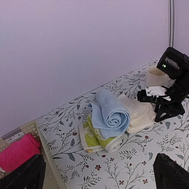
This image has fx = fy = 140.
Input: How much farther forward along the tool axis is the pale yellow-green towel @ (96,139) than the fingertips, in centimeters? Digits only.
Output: 24.0
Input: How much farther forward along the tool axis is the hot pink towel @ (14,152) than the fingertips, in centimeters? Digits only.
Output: 16.8
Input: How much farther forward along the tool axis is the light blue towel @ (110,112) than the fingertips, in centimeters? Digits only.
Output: 24.1
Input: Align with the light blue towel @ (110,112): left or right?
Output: right
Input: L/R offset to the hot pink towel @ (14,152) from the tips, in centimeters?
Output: left: 26.4
